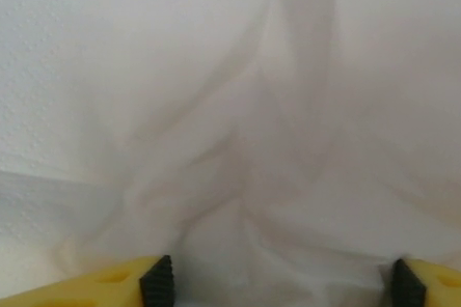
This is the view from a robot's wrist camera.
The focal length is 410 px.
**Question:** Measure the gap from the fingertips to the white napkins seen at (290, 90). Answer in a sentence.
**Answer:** The white napkins seen at (290, 90) is located 0.043 m from the end effector's fingertips.

